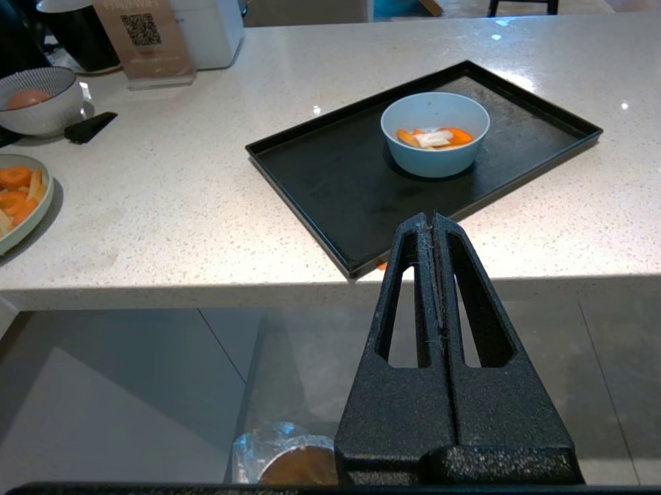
[request] depth from camera for the pale blue dish at column 425, row 111
Reply in plain English.
[reply] 21.9in.
[request] width of the pale blue dish at column 425, row 111? Reply in plain English.
[reply] Close to 4.6in.
[request] How far does the black tray at column 324, row 162 lie from the point of view of this shot? Reply in plain English.
[reply] The black tray at column 324, row 162 sits about 21.2in away.
